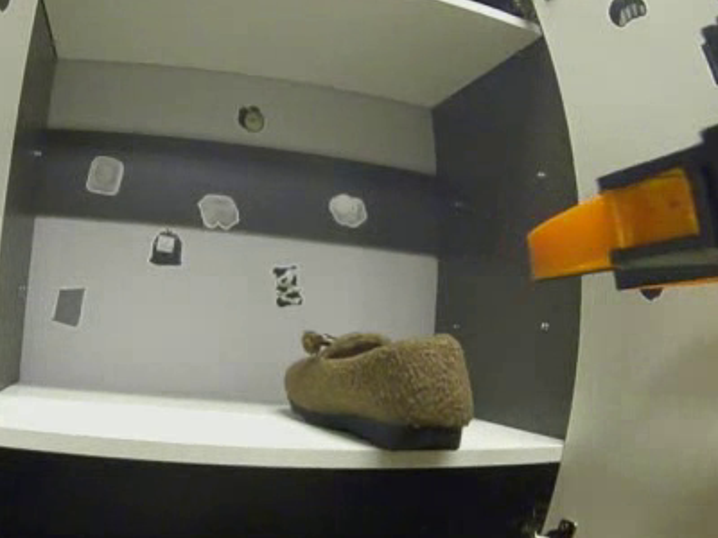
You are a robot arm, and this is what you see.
1. Depth of point 245,8 from the viewer (cm)? A rough figure will do.
54 cm
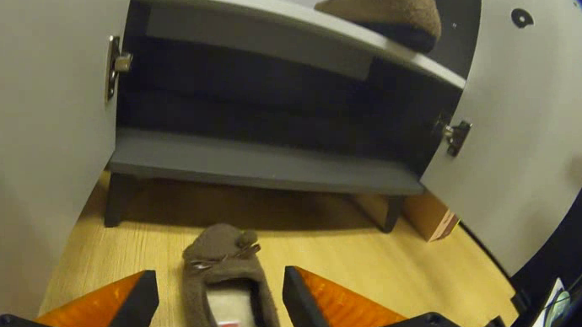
2. Depth of point 423,148 from the viewer (cm)? A rough figure will do.
45 cm
